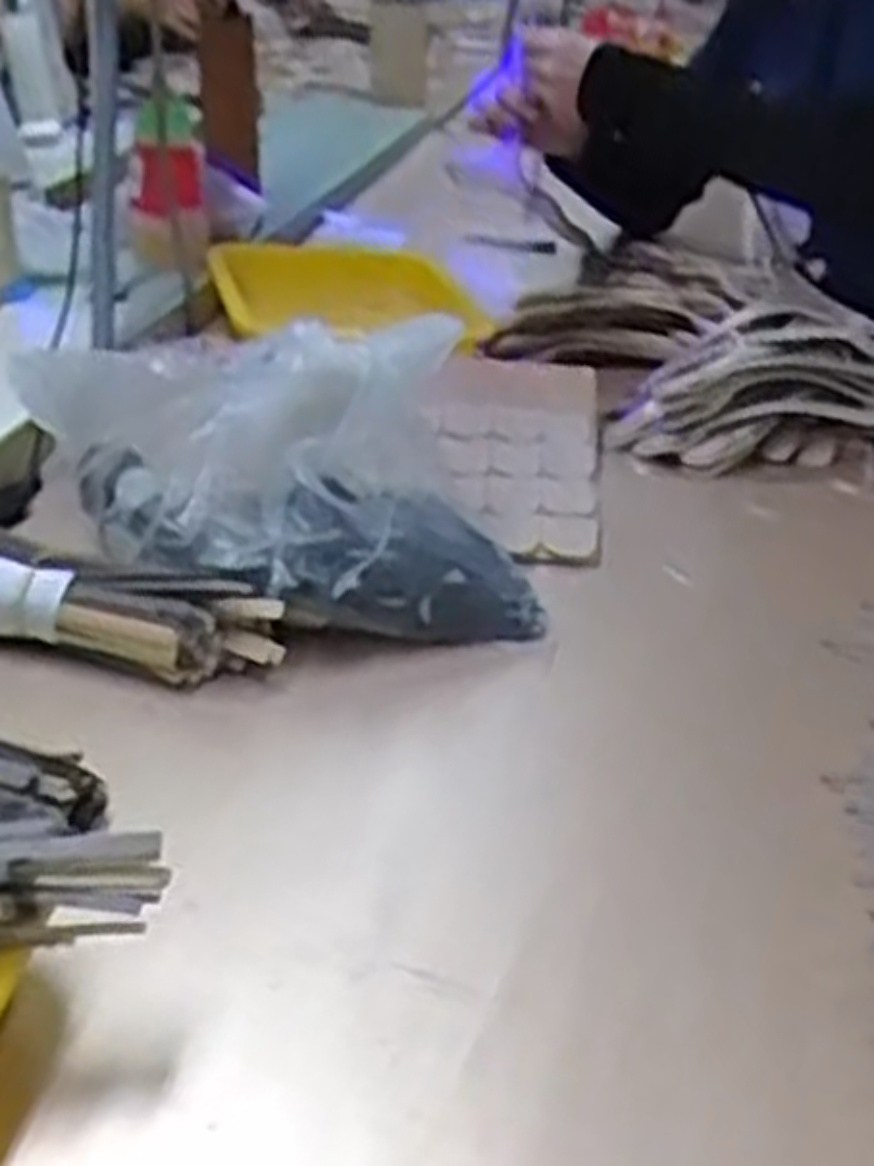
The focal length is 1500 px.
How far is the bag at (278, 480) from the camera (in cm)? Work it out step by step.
Opposite edges: (9, 368), (456, 341)
Real size ≈ 23.5 cm
Size in pixels = √((456 - 9)² + (368 - 341)²) = 448 px
Distance from the camera = focal length × real size / size in pixels = 1500 × 23.5 / 448 = 78.7 cm
